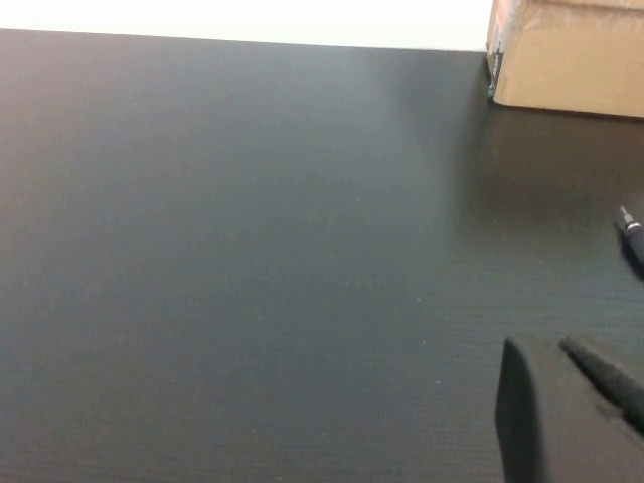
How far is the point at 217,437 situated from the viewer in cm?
26.4

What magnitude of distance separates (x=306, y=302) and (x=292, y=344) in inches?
1.19

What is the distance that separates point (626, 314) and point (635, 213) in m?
0.097

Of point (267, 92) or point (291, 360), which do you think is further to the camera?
point (267, 92)

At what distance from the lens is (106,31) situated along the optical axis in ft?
1.942

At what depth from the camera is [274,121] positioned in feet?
1.542

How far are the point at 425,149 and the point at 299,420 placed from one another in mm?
245

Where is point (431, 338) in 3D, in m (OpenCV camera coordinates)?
(0.057, 0.042, 0.309)

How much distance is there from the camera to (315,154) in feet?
1.430

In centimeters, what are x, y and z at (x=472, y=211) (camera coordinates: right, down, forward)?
(9.8, -2.8, 39.0)

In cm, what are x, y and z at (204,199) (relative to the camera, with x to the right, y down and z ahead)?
(-7.3, -3.6, 39.2)

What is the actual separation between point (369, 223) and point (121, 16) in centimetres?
39.8

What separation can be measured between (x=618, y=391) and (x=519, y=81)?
43.3 cm

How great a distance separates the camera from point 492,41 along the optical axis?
542mm

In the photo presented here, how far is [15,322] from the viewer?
310 millimetres

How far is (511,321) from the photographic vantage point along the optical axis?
1.048 feet

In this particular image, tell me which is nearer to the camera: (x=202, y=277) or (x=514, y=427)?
(x=514, y=427)

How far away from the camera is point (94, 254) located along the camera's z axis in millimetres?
350

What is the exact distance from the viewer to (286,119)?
473 mm

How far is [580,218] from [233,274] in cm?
21.9

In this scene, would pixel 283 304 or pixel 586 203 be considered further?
pixel 586 203

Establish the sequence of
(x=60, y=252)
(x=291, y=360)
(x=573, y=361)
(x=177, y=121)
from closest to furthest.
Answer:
(x=573, y=361) → (x=291, y=360) → (x=60, y=252) → (x=177, y=121)

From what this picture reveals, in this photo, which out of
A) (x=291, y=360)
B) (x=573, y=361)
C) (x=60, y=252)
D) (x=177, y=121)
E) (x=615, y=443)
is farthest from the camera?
(x=177, y=121)
